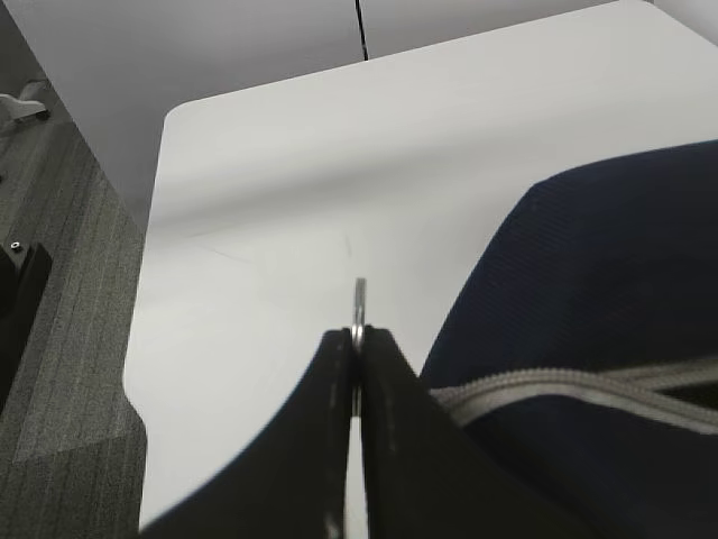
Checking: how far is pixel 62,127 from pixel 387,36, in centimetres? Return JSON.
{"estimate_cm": 218.4}
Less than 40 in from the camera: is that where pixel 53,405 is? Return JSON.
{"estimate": false}
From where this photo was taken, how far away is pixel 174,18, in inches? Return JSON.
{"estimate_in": 28.1}
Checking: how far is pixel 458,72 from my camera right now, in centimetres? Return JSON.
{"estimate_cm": 66.4}
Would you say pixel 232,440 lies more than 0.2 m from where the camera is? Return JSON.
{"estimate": true}
